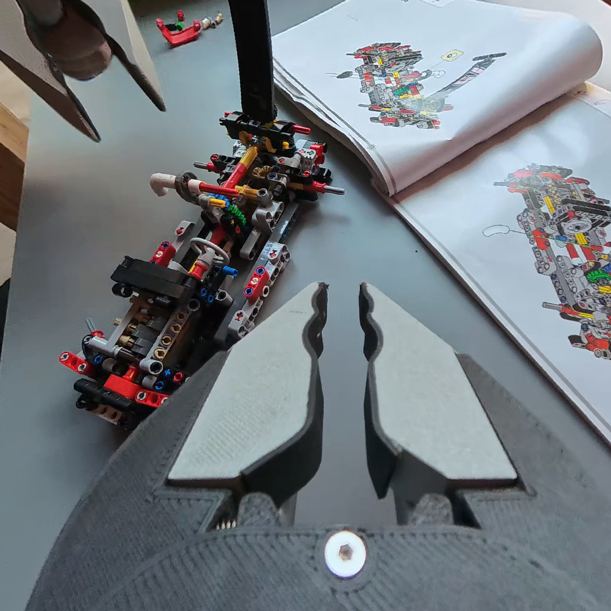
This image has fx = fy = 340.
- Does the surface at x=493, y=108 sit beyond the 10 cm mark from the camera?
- Yes.
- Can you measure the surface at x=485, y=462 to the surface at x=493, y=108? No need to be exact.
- 26 cm.
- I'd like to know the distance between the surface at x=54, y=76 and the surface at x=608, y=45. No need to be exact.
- 42 cm.
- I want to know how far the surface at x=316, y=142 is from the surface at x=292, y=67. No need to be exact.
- 10 cm.
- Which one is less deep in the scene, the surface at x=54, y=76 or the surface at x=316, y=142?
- The surface at x=54, y=76.
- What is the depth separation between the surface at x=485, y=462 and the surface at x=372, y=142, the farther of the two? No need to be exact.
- 18 cm.
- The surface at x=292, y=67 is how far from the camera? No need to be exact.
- 34 cm.
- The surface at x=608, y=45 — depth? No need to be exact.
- 27 cm.
